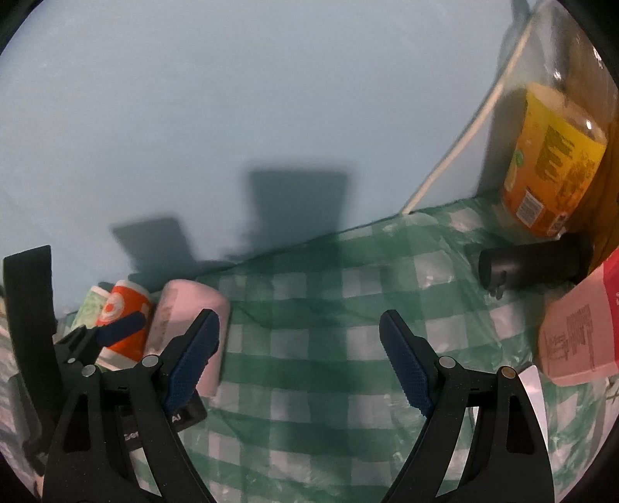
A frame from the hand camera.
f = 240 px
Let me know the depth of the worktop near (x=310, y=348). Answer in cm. 19.2 cm, roughly.
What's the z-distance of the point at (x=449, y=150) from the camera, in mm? I'd estimate 164 mm.
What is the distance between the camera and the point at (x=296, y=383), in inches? Close to 7.1 in.
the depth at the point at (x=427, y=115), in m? 0.138 m from the camera.
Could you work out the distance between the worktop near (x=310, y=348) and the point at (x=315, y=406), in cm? I get 5.1 cm.
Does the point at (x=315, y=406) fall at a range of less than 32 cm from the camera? Yes
